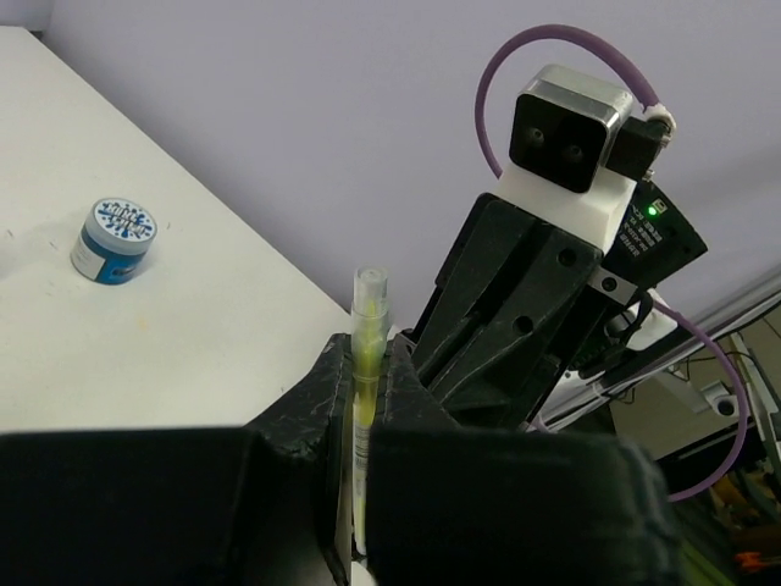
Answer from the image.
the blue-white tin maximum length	0.09 m.
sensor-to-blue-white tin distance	0.47 m.
